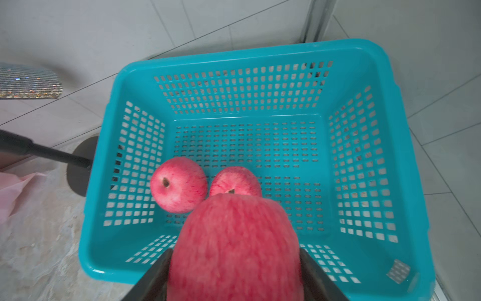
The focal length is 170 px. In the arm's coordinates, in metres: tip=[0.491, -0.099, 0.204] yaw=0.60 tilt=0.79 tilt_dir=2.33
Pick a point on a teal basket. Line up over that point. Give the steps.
Teal basket: at (294, 112)
Going straight down, the gripper lands at: (235, 253)
Gap right in the image ~ 0.079 m
Gap up in the image ~ 0.181 m
Image right, in the arm's axes = (cos(yaw), sin(yaw)) = (cos(0.60), sin(0.60)) = (0.825, 0.565)
Image up, in the arm's axes = (-sin(yaw), cos(yaw)) = (-0.565, 0.825)
Move = gap right * image right + gap up * image up = 0.079 * (0.825, 0.565) + 0.181 * (-0.565, 0.825) = (-0.037, 0.194) m
Target = tip + move = (0.491, -0.099) + (-0.037, 0.194) = (0.454, 0.095) m
Distance to move = sqrt((-0.037)**2 + 0.194**2) = 0.197 m
Lined up before moving (within 0.02 m)? 0.197 >= 0.02, so no
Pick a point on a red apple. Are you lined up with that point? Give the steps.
Red apple: at (179, 181)
Going straight down, the gripper lands at: (235, 253)
Gap right in the image ~ -0.092 m
Gap up in the image ~ 0.059 m
Image right, in the arm's axes = (cos(yaw), sin(yaw)) = (cos(0.60), sin(0.60)) = (0.825, 0.565)
Image up, in the arm's axes = (-sin(yaw), cos(yaw)) = (-0.565, 0.825)
Move = gap right * image right + gap up * image up = -0.092 * (0.825, 0.565) + 0.059 * (-0.565, 0.825) = (-0.109, -0.003) m
Target = tip + move = (0.491, -0.099) + (-0.109, -0.003) = (0.382, -0.102) m
Distance to move = sqrt((-0.109)**2 + (-0.003)**2) = 0.109 m
Lined up (within 0.02 m)? 0.109 >= 0.02, so no
